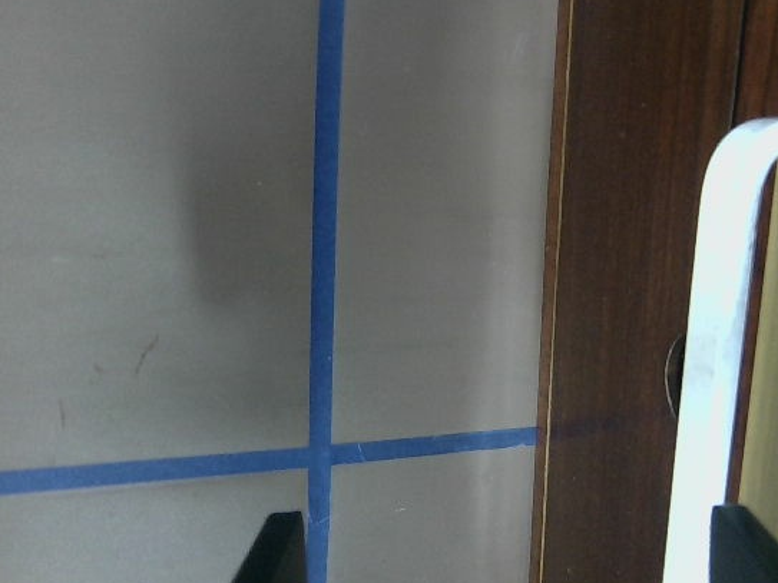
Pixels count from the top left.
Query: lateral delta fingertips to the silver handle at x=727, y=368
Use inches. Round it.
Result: right: 2 in
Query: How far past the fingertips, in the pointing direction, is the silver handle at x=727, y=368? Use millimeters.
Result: 7 mm
